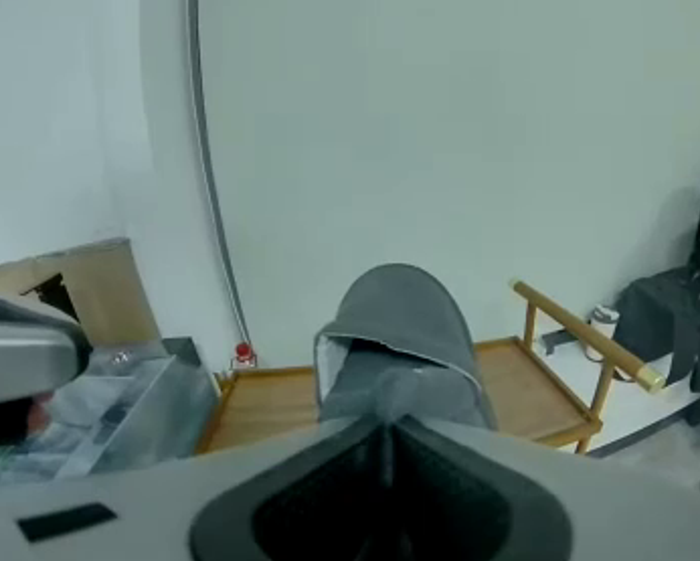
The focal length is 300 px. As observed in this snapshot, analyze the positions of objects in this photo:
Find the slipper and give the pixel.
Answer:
(403, 335)

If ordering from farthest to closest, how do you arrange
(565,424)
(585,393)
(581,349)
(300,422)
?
(581,349) > (585,393) > (300,422) > (565,424)

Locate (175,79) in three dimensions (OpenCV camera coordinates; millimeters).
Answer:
(-377, -409, 527)

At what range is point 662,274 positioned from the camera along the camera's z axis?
2.358 ft

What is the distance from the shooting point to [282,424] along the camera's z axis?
0.522 m

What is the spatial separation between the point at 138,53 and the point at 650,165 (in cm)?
137.5

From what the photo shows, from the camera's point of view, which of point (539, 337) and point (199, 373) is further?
point (539, 337)

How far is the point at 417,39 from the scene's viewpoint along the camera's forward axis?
56.2cm

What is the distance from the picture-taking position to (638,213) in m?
0.724

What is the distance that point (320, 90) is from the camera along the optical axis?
0.605 metres

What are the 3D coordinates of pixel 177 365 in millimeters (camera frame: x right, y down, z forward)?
(-307, 150, 503)

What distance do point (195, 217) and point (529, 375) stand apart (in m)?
0.771

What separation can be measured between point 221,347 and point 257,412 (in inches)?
8.24

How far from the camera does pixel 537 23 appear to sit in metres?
0.529

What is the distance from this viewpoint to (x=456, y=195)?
69.7 cm

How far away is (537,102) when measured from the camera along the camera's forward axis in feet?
1.999

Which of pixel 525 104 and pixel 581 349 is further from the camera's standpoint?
pixel 581 349

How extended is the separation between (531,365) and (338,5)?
34.98 inches
